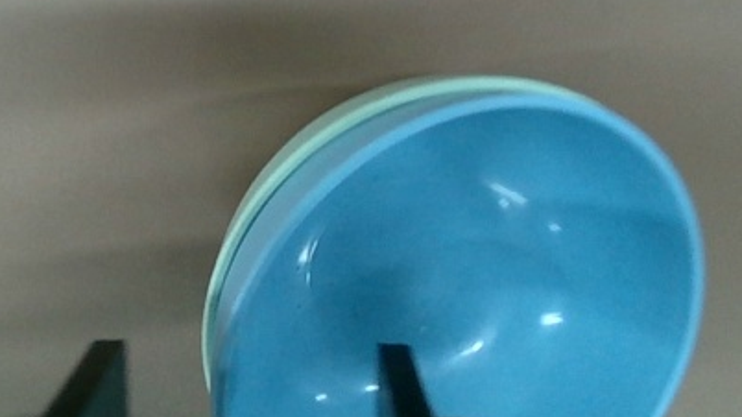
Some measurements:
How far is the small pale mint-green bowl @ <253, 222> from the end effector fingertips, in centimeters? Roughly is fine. Roughly 4 cm
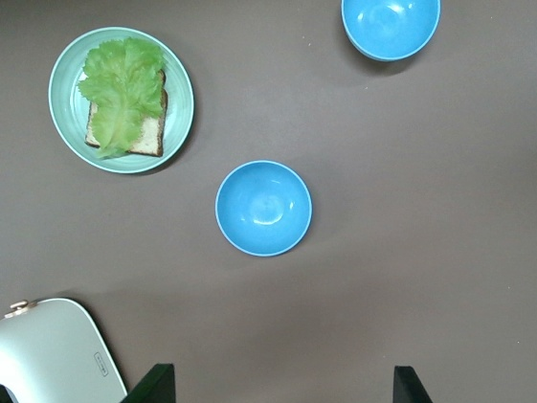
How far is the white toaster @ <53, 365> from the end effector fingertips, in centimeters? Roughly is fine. Roughly 45 cm
